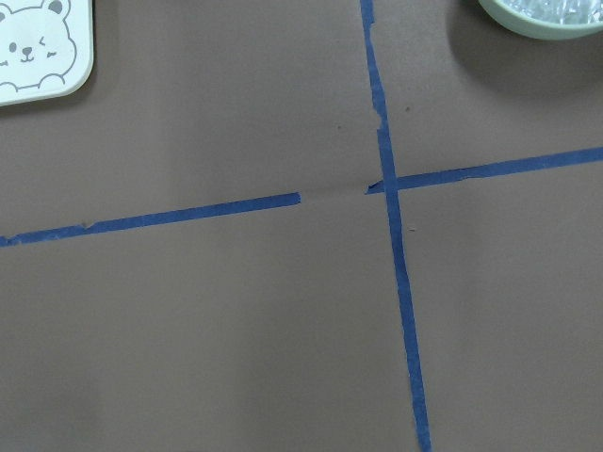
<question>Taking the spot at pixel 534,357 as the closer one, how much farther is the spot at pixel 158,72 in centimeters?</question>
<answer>6.6 centimeters</answer>
